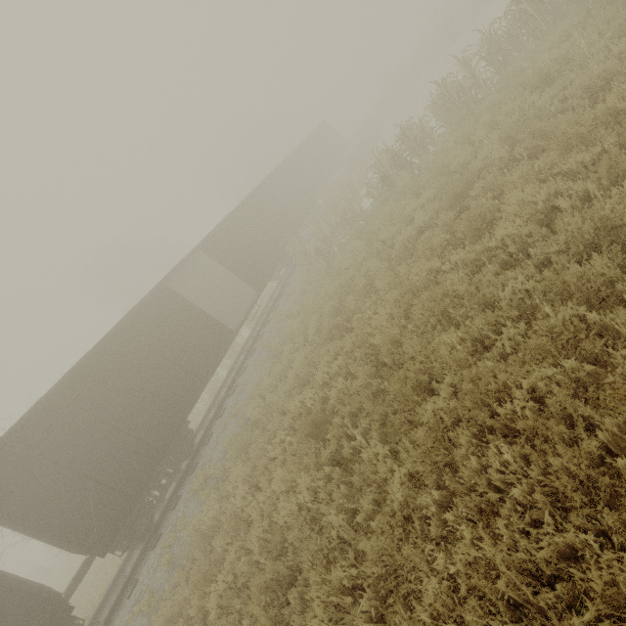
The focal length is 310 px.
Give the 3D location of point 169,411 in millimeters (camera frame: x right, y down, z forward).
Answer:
(-4718, 3236, 10305)

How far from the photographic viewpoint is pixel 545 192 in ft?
16.6

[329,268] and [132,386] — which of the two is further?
[329,268]

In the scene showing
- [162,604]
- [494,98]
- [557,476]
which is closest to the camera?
[557,476]

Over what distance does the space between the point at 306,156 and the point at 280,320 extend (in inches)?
710

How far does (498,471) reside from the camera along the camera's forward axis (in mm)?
3252

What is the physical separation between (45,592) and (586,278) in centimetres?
1260

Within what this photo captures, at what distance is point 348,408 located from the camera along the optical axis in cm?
604

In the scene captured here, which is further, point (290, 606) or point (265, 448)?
point (265, 448)

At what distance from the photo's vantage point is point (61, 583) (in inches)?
733

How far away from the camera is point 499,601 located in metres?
2.46

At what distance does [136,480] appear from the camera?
8.89 metres

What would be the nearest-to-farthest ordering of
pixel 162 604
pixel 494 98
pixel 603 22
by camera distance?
1. pixel 162 604
2. pixel 603 22
3. pixel 494 98

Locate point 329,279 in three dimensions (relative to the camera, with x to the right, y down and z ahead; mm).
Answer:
(650, -1359, 12602)

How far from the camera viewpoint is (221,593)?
5289 mm

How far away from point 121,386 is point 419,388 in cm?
927

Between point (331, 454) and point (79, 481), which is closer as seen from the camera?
point (331, 454)

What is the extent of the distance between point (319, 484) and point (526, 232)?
16.8 ft

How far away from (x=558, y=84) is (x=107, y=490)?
14815mm

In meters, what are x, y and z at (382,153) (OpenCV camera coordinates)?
(3.01, -6.89, 13.49)

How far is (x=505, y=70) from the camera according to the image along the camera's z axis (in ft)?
31.0

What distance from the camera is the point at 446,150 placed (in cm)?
1004
